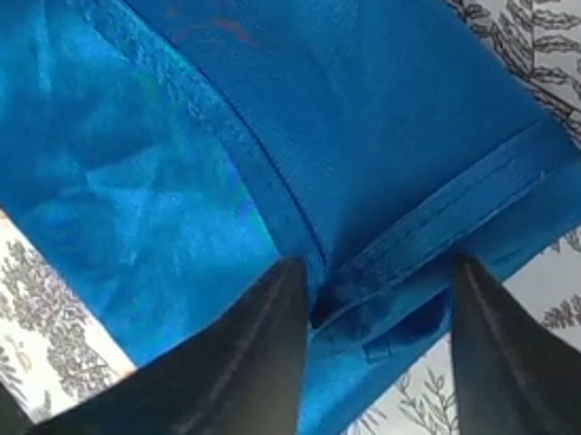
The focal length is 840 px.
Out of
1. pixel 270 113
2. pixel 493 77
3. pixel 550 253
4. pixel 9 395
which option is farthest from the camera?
pixel 9 395

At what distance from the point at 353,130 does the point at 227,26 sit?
0.05 m

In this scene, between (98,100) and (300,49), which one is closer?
(300,49)

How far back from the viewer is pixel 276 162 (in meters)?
0.19

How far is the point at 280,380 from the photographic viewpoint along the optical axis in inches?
3.98

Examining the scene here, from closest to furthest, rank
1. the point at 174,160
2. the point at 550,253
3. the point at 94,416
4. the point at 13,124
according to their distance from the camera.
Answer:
1. the point at 94,416
2. the point at 550,253
3. the point at 174,160
4. the point at 13,124

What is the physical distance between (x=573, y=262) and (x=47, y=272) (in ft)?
0.71

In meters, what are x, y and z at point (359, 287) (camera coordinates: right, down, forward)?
(0.013, 0.013, 0.154)

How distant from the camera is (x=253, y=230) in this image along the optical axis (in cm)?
22.5

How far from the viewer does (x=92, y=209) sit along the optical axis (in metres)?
0.27

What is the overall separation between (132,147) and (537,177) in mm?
137

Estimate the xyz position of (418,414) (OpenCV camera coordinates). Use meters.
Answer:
(0.034, 0.051, 0.218)

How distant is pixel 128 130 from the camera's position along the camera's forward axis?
24.3cm

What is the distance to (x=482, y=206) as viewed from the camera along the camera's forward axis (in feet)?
0.46

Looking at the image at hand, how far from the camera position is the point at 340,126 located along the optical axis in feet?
0.56

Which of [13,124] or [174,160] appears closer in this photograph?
[174,160]

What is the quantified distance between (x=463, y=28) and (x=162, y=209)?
0.13 m

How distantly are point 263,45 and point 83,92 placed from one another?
0.293 ft

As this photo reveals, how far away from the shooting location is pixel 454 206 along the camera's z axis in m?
0.14

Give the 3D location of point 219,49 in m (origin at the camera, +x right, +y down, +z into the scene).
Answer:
(-0.016, -0.038, 0.189)

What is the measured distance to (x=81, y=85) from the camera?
249 millimetres

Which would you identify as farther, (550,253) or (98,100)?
(98,100)

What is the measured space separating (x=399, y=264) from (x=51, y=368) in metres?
0.25
